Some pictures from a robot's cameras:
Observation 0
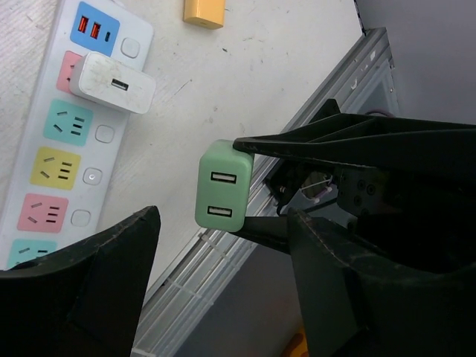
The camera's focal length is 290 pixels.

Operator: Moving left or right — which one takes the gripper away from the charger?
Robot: right
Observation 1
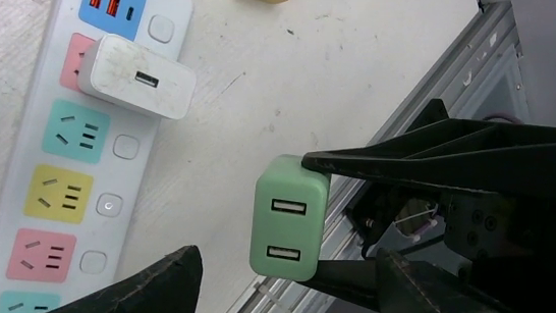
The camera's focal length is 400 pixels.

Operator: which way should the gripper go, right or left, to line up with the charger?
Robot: left
